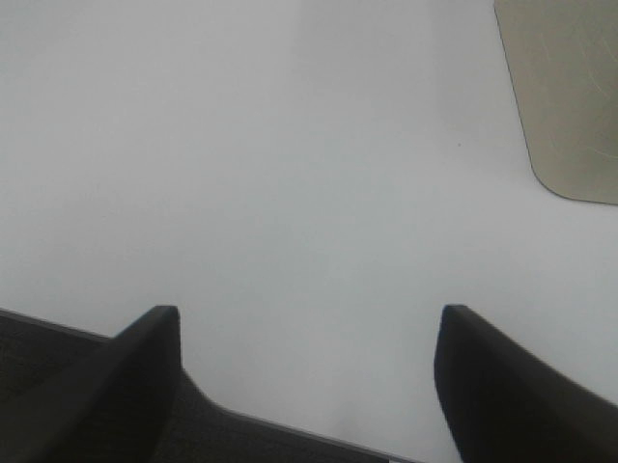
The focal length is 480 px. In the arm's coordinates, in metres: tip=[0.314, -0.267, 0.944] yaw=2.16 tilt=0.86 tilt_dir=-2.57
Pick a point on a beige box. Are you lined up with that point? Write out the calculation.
Beige box: at (569, 96)
Where the gripper would land, going straight down: (294, 424)
Gap right in the image ≈ 0.216 m
Gap up in the image ≈ 0.238 m
Image right, in the arm's axes = (cos(yaw), sin(yaw)) = (cos(2.16), sin(2.16)) = (-0.556, 0.831)
Image up, in the arm's axes = (-sin(yaw), cos(yaw)) = (-0.831, -0.556)
Move = gap right × image right + gap up × image up = 0.216 × (-0.556, 0.831) + 0.238 × (-0.831, -0.556) = (-0.318, 0.047) m
New position = tip + move = (0.314, -0.267) + (-0.318, 0.047) = (-0.004, -0.220) m
Length of the move = √((-0.318)² + 0.047²) = 0.321 m
Lined up (within 0.02 m)? 0.321 ≥ 0.02, so no
